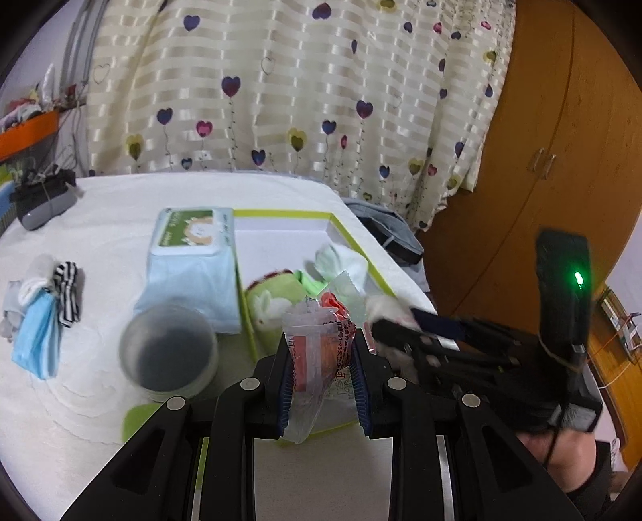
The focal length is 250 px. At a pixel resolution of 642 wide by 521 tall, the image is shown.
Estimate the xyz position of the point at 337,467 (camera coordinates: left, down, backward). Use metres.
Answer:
(-0.013, 0.147, -0.143)

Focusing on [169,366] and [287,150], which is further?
[287,150]

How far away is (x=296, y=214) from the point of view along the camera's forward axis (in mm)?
351

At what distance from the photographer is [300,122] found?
632 millimetres

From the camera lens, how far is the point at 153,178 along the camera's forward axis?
1.303 feet

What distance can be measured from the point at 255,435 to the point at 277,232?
1.003 feet

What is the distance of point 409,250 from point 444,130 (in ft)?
1.68

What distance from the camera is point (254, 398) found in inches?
2.84

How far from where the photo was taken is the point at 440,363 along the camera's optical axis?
4.59 inches

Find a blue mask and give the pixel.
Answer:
(40, 313)

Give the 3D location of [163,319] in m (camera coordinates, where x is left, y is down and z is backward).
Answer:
(0.106, 0.032, -0.141)

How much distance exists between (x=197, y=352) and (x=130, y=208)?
33.1 centimetres

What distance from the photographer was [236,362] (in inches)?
7.49

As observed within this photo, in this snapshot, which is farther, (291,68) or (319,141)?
(319,141)

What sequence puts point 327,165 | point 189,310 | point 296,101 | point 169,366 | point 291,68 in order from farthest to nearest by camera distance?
point 327,165 → point 296,101 → point 291,68 → point 189,310 → point 169,366

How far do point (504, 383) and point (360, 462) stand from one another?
127 mm

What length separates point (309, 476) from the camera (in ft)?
0.44

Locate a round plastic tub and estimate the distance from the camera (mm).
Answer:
(169, 353), 131 mm

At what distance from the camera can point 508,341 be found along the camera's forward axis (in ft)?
0.45
